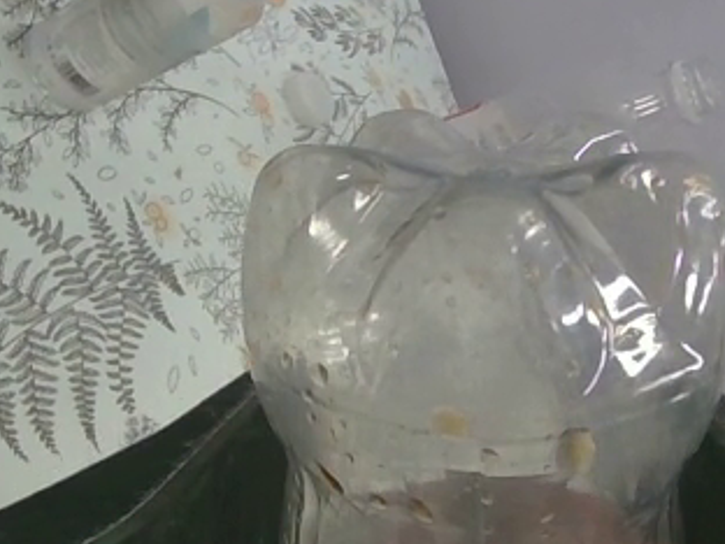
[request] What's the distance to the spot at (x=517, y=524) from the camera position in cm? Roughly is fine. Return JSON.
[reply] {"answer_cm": 11}
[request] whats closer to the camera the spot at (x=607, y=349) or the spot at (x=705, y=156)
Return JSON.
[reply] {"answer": "spot at (x=607, y=349)"}
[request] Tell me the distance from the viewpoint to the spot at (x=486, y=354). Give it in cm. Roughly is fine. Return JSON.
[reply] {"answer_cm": 10}
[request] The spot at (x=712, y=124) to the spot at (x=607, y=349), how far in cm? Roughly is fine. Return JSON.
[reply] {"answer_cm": 64}
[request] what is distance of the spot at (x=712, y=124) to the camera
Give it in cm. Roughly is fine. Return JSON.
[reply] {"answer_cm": 69}
